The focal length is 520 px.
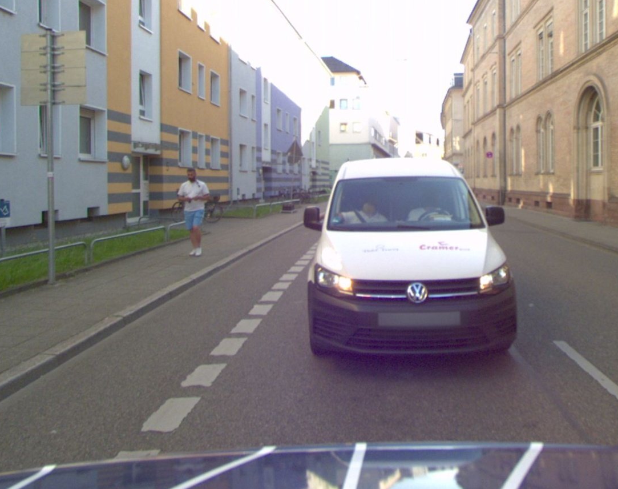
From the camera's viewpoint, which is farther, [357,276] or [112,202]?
[112,202]

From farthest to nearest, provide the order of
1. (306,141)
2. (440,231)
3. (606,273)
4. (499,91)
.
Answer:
(306,141)
(499,91)
(606,273)
(440,231)

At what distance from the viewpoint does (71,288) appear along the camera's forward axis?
8.25 meters

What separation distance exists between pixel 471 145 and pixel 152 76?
34810 mm

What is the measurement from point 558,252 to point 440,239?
26.7 ft

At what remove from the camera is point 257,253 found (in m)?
12.3

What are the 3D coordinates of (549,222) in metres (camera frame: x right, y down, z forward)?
(8.82, -0.81, 18.12)

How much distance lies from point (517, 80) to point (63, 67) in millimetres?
25349

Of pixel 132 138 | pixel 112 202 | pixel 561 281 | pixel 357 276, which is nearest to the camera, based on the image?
pixel 357 276

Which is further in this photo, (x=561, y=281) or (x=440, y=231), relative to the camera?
(x=561, y=281)

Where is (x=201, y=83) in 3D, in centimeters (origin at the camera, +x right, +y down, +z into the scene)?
(-420, -652, 2078)

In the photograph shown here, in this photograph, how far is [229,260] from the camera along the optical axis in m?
10.9

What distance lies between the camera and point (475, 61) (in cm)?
3758

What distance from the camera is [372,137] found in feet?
218

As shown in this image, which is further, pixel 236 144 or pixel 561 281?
pixel 236 144

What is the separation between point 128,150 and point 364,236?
36.2 ft

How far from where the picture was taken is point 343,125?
6760 cm

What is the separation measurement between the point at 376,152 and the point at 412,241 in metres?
65.9

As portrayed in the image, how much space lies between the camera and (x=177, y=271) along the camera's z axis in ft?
31.5

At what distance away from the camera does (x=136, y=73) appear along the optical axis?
15331 mm

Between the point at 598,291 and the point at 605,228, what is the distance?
30.8 ft

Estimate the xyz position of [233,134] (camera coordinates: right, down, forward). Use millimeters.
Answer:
(-3391, -5227, 24318)

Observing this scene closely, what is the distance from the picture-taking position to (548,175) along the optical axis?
2165 cm
